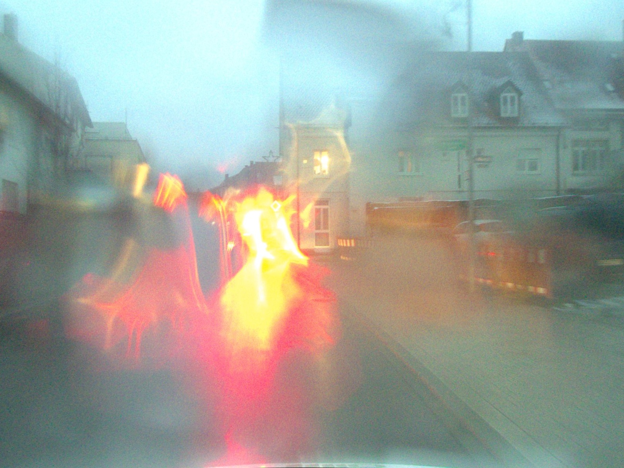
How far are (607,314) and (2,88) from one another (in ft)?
79.3

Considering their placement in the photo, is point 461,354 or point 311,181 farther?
point 311,181

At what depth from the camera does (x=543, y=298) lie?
474 inches

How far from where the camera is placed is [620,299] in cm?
1199

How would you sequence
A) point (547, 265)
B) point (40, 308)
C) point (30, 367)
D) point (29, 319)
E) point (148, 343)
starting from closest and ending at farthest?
1. point (30, 367)
2. point (148, 343)
3. point (29, 319)
4. point (547, 265)
5. point (40, 308)

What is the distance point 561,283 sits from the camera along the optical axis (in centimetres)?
1320

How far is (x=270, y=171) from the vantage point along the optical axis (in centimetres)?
4478

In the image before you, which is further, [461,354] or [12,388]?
[461,354]

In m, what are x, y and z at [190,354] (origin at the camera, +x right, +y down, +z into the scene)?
(-1.45, 1.37, 7.49)

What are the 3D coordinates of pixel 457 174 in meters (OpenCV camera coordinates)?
(8.21, -3.19, 35.73)

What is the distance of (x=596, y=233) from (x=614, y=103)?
96.0ft

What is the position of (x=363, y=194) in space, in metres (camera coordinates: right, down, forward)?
(2.83, -2.08, 34.72)

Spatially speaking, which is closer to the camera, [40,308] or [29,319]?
[29,319]

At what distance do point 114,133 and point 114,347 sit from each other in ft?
234

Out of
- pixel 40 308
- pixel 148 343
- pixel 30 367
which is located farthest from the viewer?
pixel 40 308

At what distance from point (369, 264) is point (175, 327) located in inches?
573

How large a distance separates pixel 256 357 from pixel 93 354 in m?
2.00

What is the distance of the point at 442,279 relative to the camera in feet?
55.1

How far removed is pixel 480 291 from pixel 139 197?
63209 mm

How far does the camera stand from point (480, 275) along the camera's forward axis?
48.7 feet

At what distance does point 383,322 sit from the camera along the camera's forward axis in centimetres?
1015

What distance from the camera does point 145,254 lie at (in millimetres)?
38417

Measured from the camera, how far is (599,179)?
3802 centimetres
